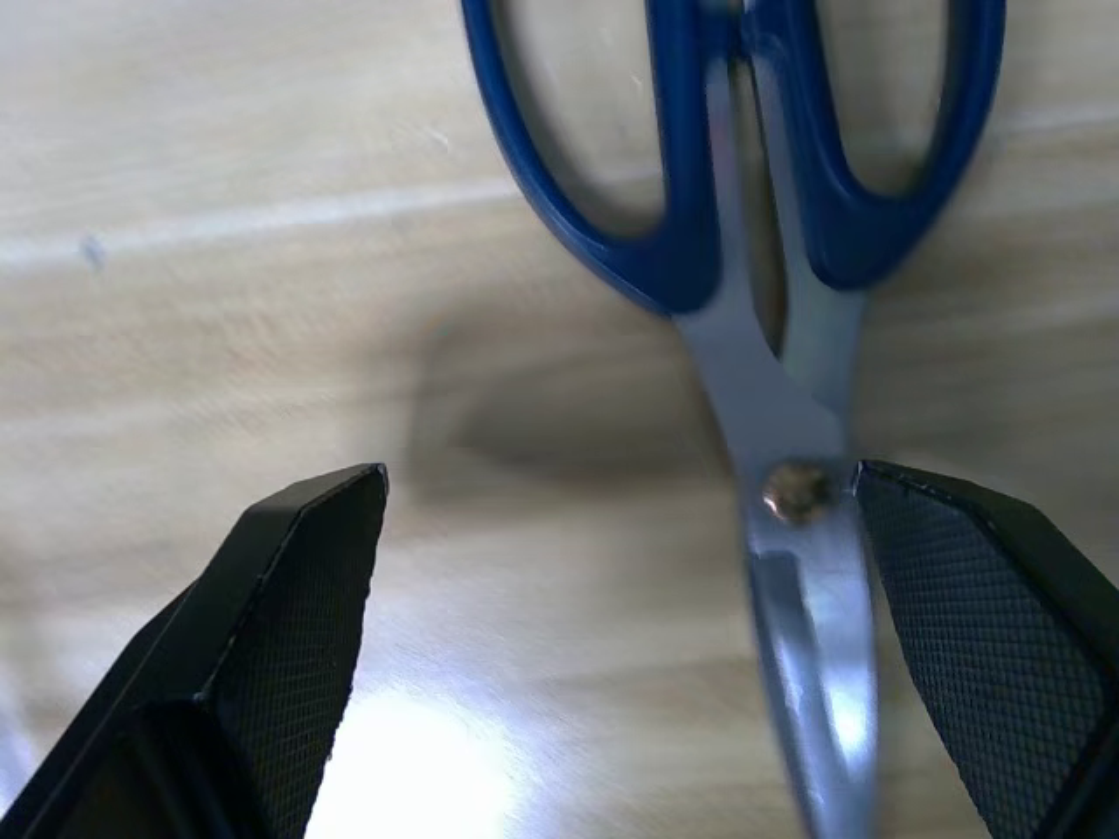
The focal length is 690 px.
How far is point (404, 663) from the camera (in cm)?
11.7
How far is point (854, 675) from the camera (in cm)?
10.4
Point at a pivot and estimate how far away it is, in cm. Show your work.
Pixel: (798, 492)
Endpoints: (773, 514), (820, 467)
Span in the image = sqrt((820 - 773)**2 + (514 - 467)**2) = 66 px
True span ~ 1.0 cm
Depth = focal length * true span / span in the image = 690 * 1.0 / 66 = 10.5 cm
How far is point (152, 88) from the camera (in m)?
0.113
